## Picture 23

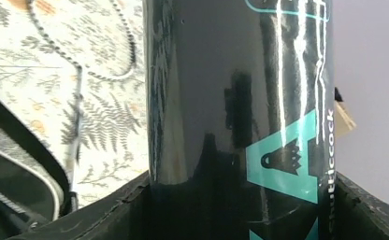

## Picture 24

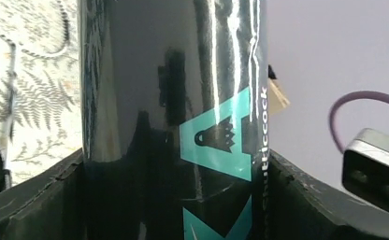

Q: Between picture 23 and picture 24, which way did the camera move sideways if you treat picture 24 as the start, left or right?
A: left
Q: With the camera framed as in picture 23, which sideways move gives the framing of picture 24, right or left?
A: right
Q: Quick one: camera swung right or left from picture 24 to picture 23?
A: left
